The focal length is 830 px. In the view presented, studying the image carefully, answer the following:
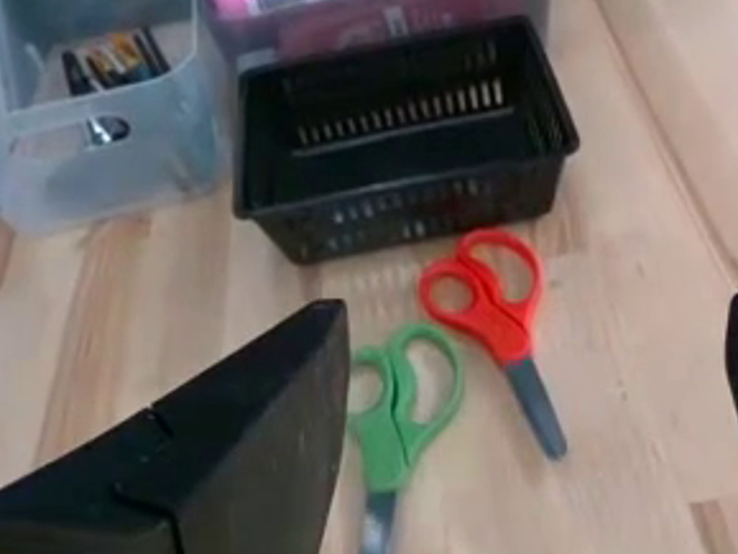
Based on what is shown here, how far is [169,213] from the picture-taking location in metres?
0.462

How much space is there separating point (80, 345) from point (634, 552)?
265 mm

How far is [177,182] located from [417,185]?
0.152 meters

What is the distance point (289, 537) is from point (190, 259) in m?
0.360

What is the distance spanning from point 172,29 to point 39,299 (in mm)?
229

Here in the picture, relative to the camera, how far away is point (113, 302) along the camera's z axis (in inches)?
16.75

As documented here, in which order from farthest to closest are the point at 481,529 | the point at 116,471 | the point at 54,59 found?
the point at 54,59, the point at 481,529, the point at 116,471

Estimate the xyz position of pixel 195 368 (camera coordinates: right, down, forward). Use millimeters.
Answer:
(-76, 40, 388)

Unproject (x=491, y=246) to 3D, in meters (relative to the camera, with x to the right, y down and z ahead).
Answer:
(0.059, -0.015, 0.394)

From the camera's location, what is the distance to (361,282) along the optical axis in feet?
1.309

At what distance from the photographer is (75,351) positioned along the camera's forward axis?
41.1 centimetres

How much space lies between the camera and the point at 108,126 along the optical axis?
416mm

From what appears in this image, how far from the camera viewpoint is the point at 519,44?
42.7 cm

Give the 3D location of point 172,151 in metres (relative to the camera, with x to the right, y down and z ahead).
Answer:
(-0.099, -0.065, 0.437)

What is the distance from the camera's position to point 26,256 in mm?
462

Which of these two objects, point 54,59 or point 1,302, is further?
point 54,59

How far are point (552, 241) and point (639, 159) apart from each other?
0.071 m

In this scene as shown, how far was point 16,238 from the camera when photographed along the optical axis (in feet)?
1.550

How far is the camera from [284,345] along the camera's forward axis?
0.092 meters

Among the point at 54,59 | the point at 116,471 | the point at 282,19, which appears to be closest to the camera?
the point at 116,471

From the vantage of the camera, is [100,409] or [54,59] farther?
[54,59]

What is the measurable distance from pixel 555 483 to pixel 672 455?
0.046m

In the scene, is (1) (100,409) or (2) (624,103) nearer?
(1) (100,409)
